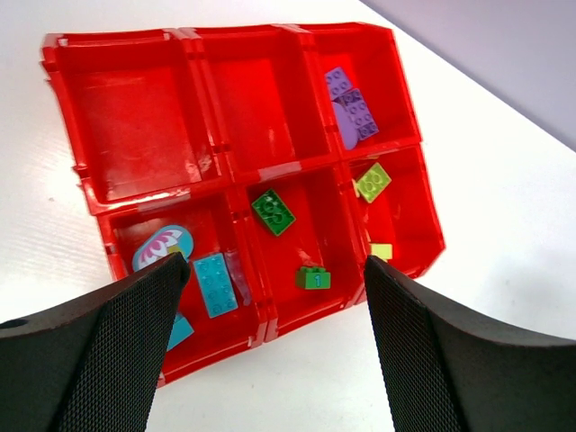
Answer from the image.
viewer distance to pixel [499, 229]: 58.1cm
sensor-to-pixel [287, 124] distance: 43.2cm
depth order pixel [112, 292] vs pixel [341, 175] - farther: pixel [341, 175]
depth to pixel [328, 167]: 37.4cm
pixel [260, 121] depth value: 42.2cm
